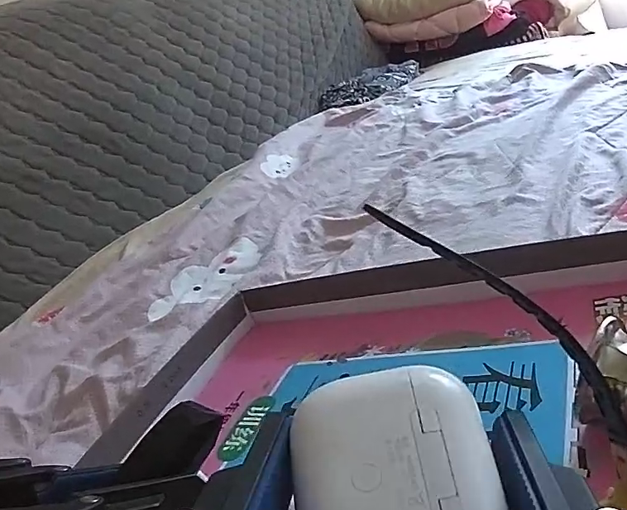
**Depth estimate for the surface at (585, 134), please. Round it.**
49 centimeters

**Quick one: depth of the surface at (343, 34)? Round it.**
167 centimeters

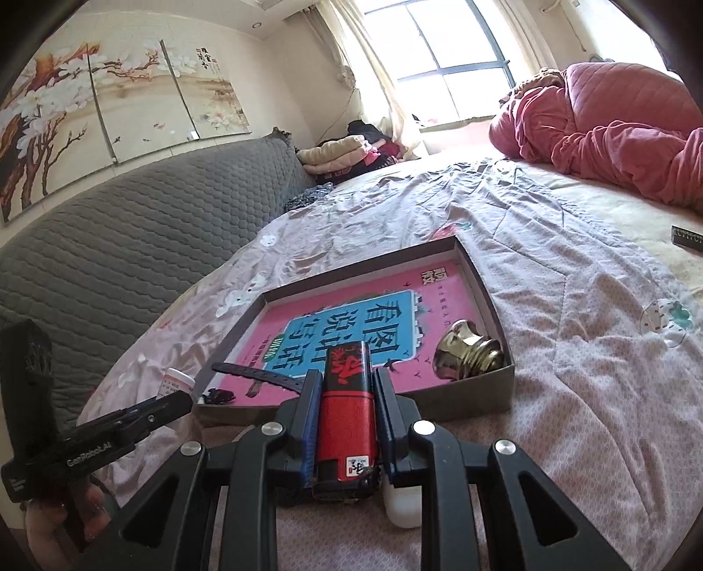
**Depth estimate for the surface at (360, 116), please. Round it.**
225 centimeters

**Quick one: depth of the surface at (532, 247)? Round it.**
28 centimeters

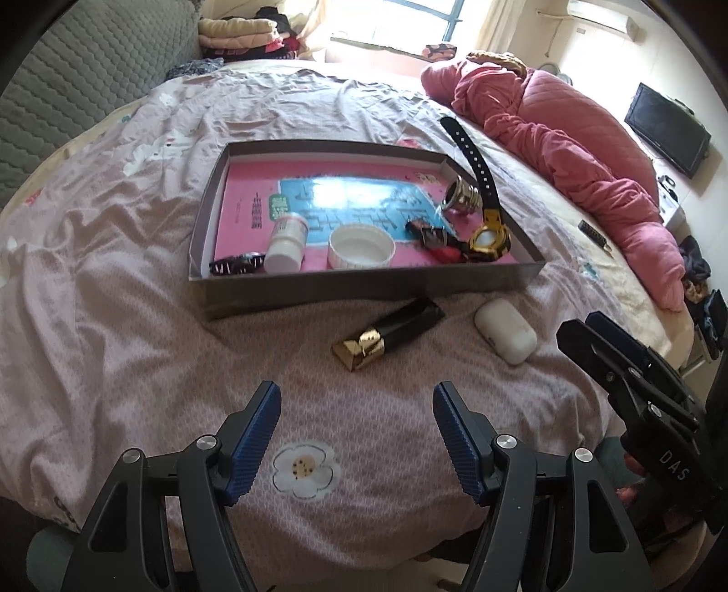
**Depth estimate for the surface at (190, 406), please. Round it.**
13 centimeters

**Quick one: depth of the surface at (379, 428)? Round it.**
15 centimeters

